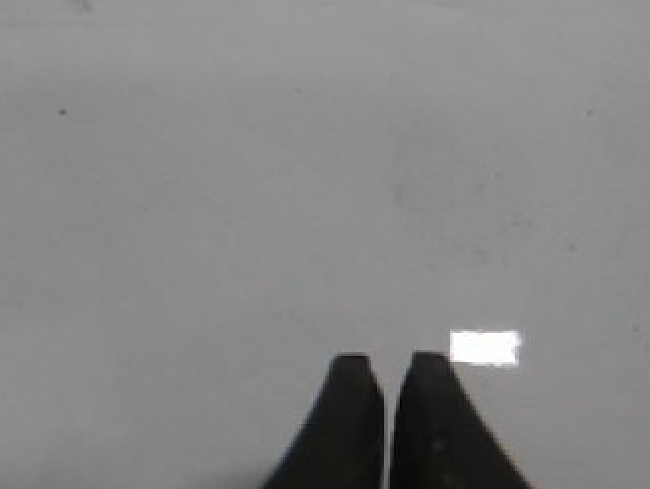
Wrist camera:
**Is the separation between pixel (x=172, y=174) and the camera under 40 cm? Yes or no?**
yes

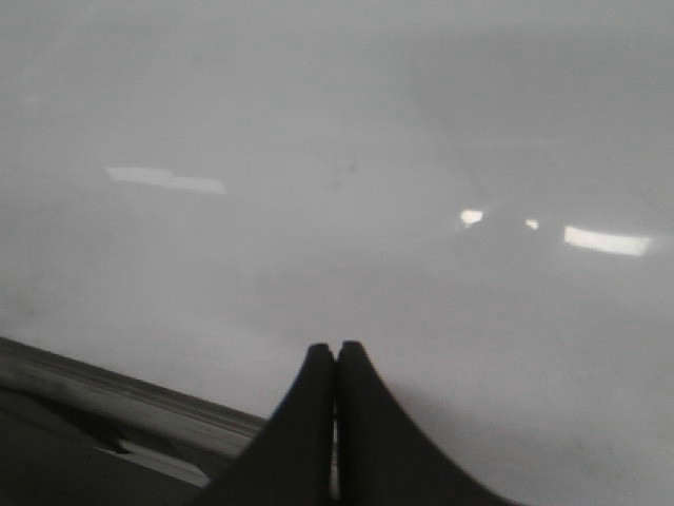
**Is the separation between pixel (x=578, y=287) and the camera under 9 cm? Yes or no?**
no

